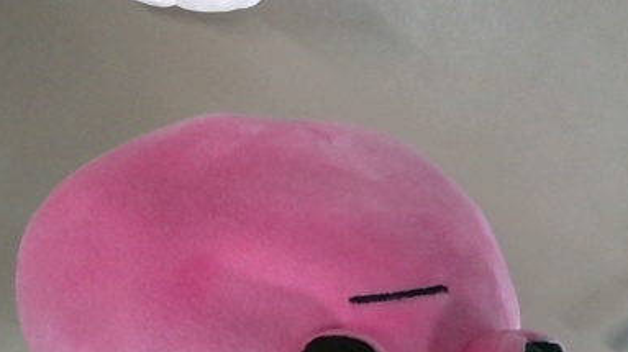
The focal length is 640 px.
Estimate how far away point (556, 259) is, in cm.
78.5
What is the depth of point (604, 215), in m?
0.776
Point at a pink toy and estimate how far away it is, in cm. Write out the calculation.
Location: (250, 290)
Edge pixels: (22, 317), (518, 317)
Size in the image = 518 − 22 = 496 px
Physical size ≈ 15.1 cm
Depth = focal length × physical size ÷ size in the image = 640 × 15.1 ÷ 496 = 19.5 cm
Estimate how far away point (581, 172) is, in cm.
72.6
